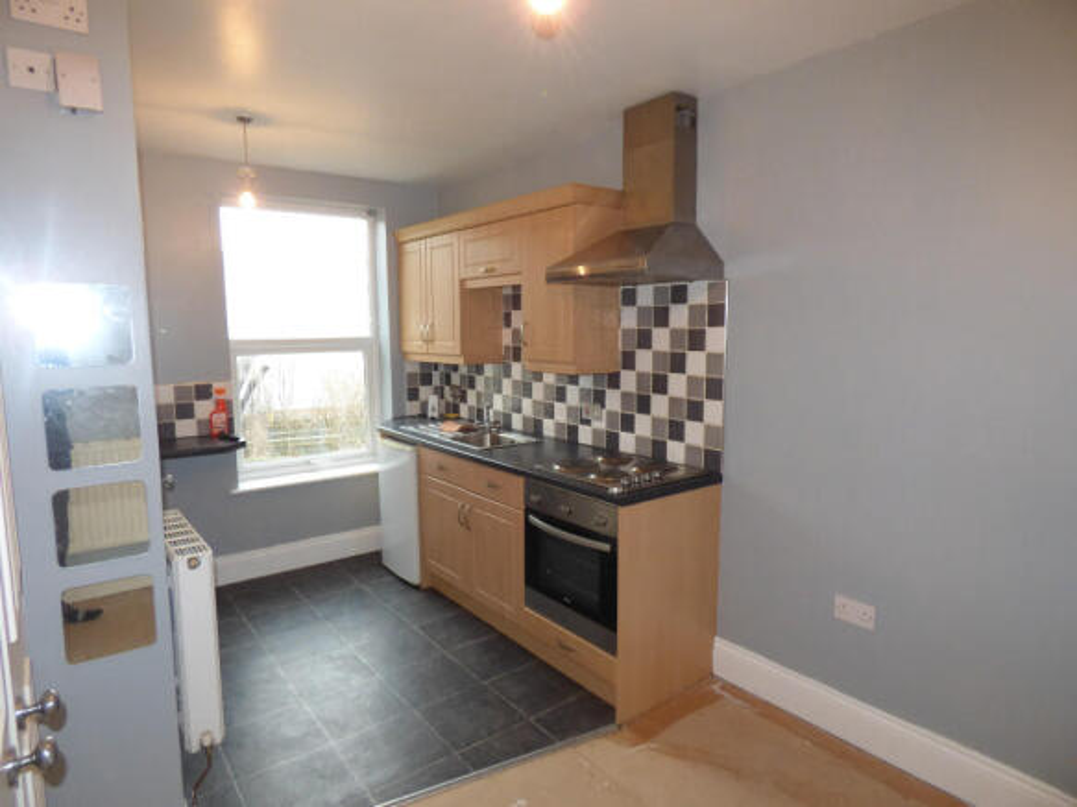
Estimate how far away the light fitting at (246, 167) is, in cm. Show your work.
Edge pixels: (246, 115), (247, 208)
Actual size ≈ 42.1 cm
Size in pixels = √((247 - 246)² + (208 - 115)²) = 93 px
Focal length ≈ 620 px
Distance from the camera = focal length · actual size / size in pixels = 620 · 42.1 / 93 = 280.7 cm
